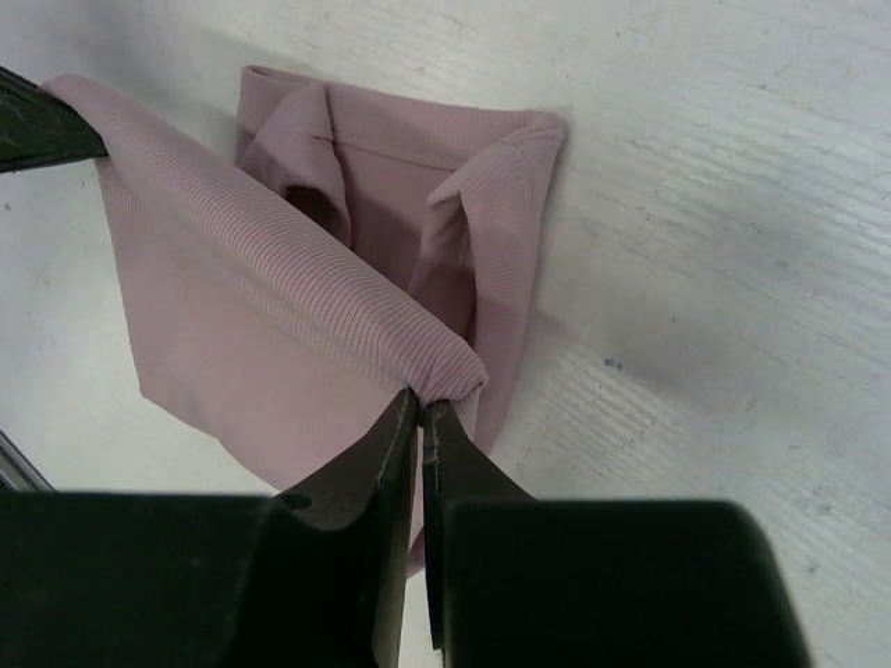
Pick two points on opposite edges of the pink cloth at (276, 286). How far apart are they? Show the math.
Actual size ~ 17.8 cm
Edges: (248, 468), (310, 79)
Apparent size = sqrt((310 - 248)**2 + (468 - 79)**2) = 394 px
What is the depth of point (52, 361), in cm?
41.6
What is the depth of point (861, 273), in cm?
16.5
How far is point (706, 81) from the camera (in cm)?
17.5
